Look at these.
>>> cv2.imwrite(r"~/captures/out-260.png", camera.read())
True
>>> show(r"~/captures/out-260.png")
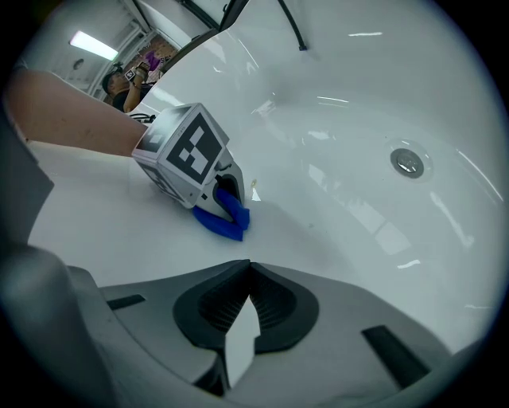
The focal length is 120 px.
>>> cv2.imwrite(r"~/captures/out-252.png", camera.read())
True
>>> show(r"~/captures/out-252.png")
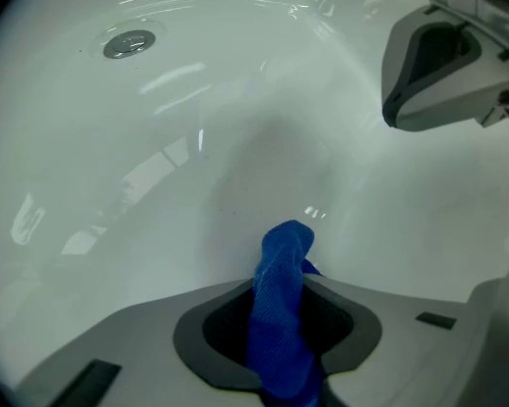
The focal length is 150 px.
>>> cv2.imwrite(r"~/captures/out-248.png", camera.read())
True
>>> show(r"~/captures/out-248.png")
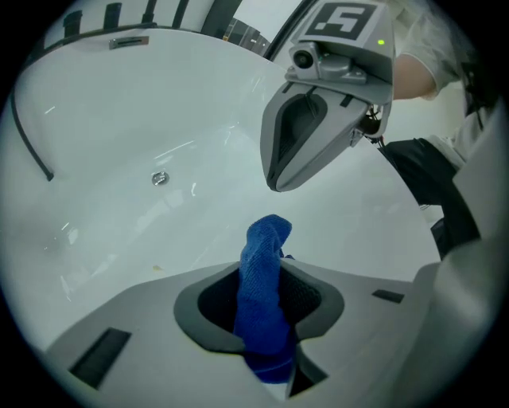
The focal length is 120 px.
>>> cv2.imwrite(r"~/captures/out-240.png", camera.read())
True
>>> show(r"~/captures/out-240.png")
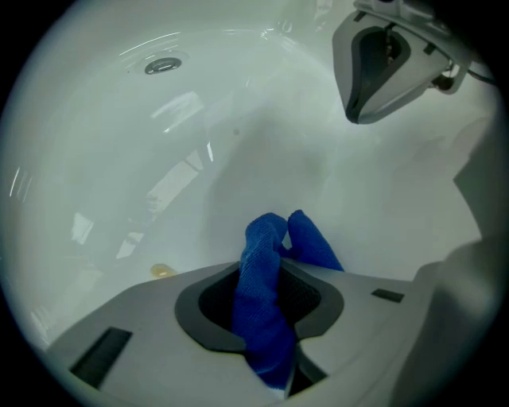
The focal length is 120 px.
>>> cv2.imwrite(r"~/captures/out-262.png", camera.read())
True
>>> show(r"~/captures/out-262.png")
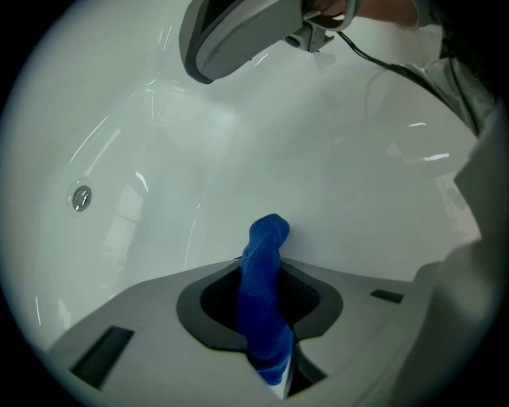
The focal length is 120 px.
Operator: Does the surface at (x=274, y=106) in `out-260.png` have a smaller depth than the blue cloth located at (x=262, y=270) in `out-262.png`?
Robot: no
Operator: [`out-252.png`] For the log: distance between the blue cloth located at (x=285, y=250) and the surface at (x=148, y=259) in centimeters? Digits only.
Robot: 8.8
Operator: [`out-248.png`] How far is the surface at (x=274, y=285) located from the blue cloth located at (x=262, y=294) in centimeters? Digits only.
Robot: 1.2
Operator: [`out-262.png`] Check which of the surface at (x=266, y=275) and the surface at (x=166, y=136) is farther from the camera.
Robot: surface at (x=166, y=136)
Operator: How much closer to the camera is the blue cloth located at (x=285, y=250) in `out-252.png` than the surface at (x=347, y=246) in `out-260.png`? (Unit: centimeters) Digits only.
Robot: 4.7
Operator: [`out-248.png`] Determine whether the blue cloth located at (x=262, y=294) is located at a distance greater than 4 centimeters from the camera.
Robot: yes
